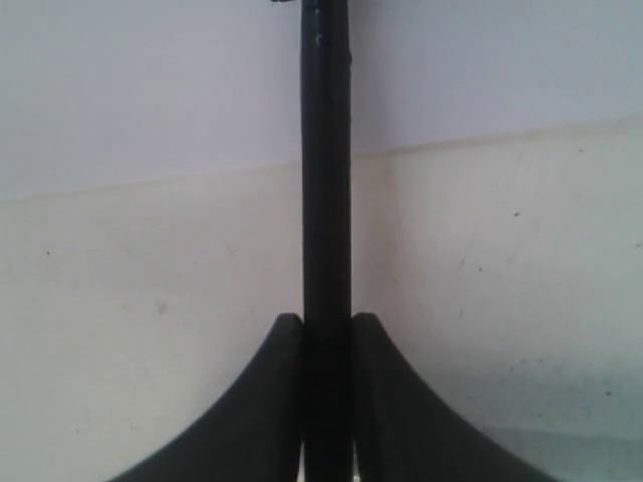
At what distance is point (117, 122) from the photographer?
0.548 ft

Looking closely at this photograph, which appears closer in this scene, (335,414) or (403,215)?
(335,414)

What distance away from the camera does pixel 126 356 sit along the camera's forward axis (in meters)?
0.16

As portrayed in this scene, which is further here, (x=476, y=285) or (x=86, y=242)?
(x=86, y=242)

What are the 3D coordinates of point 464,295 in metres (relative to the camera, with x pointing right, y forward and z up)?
(0.039, 0.134, -0.021)

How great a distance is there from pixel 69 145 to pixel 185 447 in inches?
5.37

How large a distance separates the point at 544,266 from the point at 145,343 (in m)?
0.12

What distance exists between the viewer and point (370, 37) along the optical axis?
0.15 meters

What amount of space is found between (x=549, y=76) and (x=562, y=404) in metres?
0.09

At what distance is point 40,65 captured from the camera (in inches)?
7.00

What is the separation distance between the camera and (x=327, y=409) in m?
0.10

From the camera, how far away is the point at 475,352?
13.1cm

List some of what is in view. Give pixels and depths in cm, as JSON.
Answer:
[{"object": "shaft", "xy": [328, 181], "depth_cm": 10.3}]

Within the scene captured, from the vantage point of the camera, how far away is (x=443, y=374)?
5.24 inches

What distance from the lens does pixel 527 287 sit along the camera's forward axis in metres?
0.13

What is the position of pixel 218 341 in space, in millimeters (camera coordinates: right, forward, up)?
(-30, 149, -37)

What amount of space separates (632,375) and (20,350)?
0.18m
